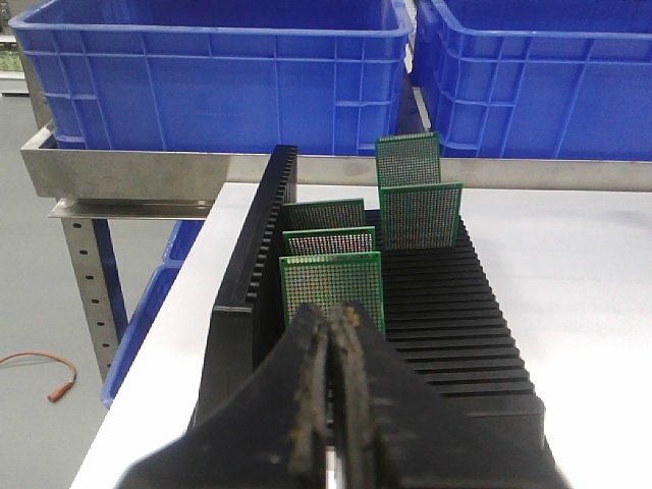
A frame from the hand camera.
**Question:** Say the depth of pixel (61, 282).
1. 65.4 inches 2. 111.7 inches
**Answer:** 1.

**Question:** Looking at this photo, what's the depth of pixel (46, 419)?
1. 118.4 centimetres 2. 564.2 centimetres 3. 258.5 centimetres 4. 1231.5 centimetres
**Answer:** 1.

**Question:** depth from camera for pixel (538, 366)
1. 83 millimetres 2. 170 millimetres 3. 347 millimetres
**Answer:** 3.

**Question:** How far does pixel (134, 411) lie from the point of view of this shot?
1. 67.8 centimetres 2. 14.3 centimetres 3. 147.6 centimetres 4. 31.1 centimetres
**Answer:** 4.

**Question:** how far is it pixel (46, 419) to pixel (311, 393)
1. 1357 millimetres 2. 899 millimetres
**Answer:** 1.

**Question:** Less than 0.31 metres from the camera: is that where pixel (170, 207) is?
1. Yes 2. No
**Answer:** 2.

